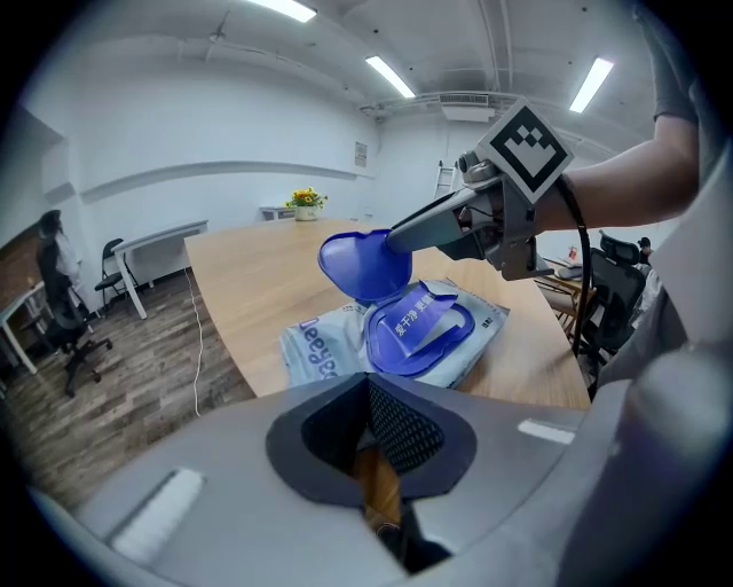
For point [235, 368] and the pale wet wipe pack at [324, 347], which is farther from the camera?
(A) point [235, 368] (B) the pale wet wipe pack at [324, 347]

A

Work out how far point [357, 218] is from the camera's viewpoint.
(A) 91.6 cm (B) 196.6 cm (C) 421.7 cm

C

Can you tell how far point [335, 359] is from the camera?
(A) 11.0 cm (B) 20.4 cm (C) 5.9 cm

A

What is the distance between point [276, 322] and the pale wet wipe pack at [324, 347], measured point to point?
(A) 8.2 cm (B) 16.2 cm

A

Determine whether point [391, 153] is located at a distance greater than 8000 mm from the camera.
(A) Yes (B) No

B

